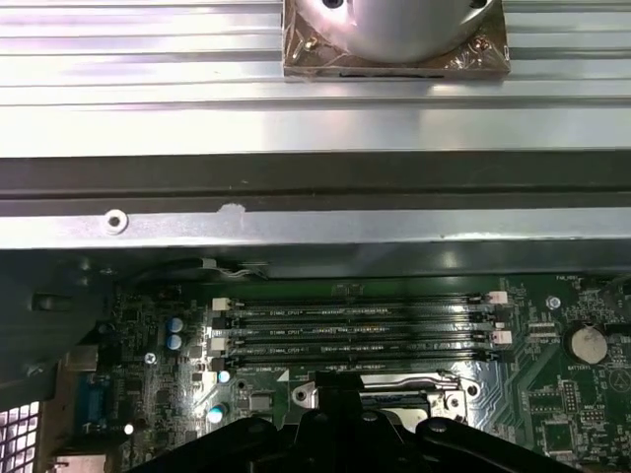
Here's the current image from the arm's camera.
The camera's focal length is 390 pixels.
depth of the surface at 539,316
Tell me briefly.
0.225 metres.

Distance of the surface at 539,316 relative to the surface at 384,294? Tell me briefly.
About 0.092 metres.

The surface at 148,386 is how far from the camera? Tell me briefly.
Roughly 0.214 metres from the viewpoint.

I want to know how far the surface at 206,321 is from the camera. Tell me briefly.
0.221 metres, roughly.

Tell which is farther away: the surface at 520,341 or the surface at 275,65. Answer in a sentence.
That's the surface at 275,65.

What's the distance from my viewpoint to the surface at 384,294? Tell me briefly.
0.225 metres.

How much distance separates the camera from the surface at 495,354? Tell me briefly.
0.206 metres from the camera.

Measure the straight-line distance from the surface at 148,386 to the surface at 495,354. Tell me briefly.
About 0.189 metres.

